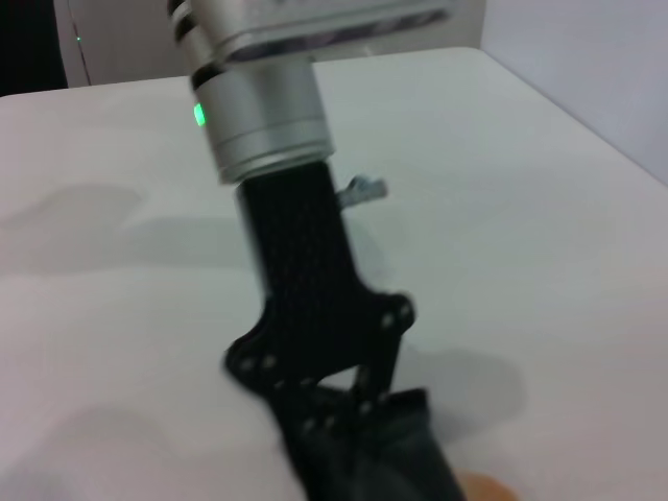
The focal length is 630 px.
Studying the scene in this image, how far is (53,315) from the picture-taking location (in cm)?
41.9

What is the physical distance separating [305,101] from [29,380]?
242 mm

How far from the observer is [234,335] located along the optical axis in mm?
409

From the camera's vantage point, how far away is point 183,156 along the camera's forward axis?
585 millimetres

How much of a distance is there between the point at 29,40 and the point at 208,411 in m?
0.97

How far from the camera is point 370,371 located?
0.28m

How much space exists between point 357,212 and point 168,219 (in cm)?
15.2

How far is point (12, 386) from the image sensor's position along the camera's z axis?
373 millimetres

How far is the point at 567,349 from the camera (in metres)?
0.41

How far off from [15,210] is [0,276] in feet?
0.27

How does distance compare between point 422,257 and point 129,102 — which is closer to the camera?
point 422,257

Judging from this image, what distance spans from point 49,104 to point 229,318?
1.249ft

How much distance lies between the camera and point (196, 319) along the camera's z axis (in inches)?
16.51

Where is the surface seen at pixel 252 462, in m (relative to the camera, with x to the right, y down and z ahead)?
(-0.047, 0.112, 0.338)

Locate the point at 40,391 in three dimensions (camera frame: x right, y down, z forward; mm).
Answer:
(-175, 81, 370)

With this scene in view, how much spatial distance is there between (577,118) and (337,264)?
47.3cm

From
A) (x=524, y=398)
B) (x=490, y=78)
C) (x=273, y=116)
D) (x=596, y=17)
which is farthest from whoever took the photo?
(x=490, y=78)

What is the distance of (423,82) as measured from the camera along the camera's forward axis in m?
0.72

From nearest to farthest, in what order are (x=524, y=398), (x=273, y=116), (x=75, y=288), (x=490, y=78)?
1. (x=273, y=116)
2. (x=524, y=398)
3. (x=75, y=288)
4. (x=490, y=78)

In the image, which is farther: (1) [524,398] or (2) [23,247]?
(2) [23,247]

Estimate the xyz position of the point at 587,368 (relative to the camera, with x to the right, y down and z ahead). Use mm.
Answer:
(153, 73, 396)

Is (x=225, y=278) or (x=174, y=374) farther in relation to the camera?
(x=225, y=278)

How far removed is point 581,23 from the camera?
63.0 centimetres
